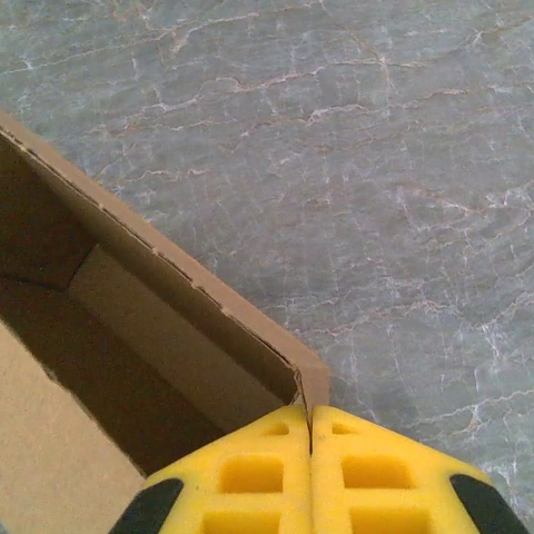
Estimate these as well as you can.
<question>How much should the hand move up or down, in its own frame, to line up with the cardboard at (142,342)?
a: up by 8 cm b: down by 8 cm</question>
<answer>b: down by 8 cm</answer>
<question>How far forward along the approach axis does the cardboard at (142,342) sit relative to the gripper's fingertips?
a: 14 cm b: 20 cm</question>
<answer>a: 14 cm</answer>
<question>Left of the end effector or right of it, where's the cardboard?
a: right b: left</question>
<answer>b: left</answer>
